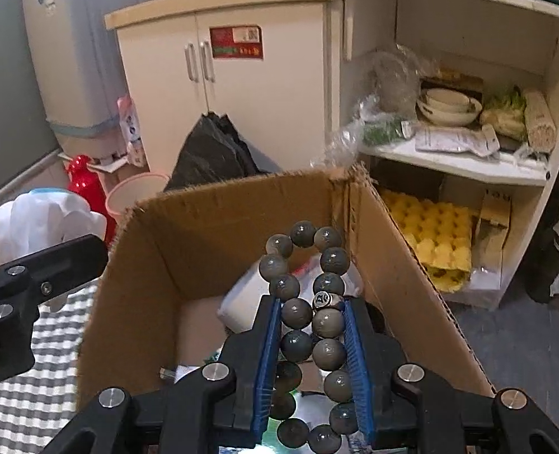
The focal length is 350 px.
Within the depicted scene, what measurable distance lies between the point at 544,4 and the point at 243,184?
55.9 centimetres

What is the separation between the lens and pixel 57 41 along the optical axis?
84.8 centimetres

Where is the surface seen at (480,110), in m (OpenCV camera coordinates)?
(0.492, -0.287, 0.715)

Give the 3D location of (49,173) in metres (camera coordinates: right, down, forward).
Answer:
(-1.055, -0.231, 1.311)

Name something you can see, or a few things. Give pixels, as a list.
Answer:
- bead bracelet [309, 328]

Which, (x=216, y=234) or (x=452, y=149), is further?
(x=452, y=149)

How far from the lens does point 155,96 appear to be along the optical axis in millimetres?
922

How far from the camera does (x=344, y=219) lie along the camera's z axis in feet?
1.129

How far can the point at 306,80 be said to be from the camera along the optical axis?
0.662 metres

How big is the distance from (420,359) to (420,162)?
0.535 meters

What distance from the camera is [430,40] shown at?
0.803 m

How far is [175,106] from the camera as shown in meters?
0.902

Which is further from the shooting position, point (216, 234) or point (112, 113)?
point (112, 113)

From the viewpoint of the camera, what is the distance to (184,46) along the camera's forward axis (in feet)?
2.493

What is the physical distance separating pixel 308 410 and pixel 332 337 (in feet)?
0.339

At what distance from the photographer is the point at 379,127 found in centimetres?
67.3

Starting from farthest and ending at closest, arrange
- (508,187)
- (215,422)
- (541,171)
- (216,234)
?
1. (508,187)
2. (541,171)
3. (216,234)
4. (215,422)

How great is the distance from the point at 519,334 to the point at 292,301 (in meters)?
0.962
